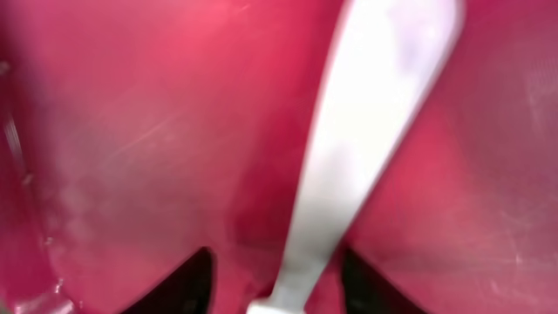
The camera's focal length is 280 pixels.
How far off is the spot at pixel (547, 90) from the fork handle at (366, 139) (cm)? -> Taking depth into account, the fork handle at (366, 139) and the spot at pixel (547, 90) are 4.0 cm apart.
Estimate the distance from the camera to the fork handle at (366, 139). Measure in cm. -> From the viewpoint of this photo, the fork handle at (366, 139) is 6.8 cm away.
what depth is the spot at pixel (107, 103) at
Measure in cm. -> The picture puts the spot at pixel (107, 103) at a depth of 8.5 cm.
